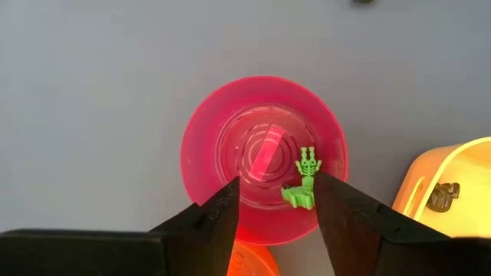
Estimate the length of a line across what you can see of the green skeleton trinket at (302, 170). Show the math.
Actual size ≈ 4.8 cm
Opposite edges: (296, 207), (306, 147)
Apparent size = √((306 − 296)² + (207 − 147)²) = 61 px
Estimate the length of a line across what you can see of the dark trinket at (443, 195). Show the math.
Actual size ≈ 2.4 cm
Opposite edges: (436, 212), (450, 183)
Apparent size = √((450 − 436)² + (212 − 183)²) = 32 px
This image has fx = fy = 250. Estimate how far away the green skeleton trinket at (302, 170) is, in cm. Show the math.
Depth = focal length × actual size ÷ apparent size = 250 × 4.8 ÷ 61 = 19.7 cm
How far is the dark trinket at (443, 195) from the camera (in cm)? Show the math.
Depth = focal length × actual size ÷ apparent size = 250 × 2.4 ÷ 32 = 18.8 cm
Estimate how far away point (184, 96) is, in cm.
23.0
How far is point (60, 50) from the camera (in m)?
0.26
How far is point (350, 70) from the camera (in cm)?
20.1
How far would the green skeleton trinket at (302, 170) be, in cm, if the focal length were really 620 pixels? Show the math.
Depth = focal length × actual size ÷ apparent size = 620 × 4.8 ÷ 61 = 48.8 cm
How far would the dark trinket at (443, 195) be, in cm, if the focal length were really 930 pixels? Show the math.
Depth = focal length × actual size ÷ apparent size = 930 × 2.4 ÷ 32 = 69.8 cm
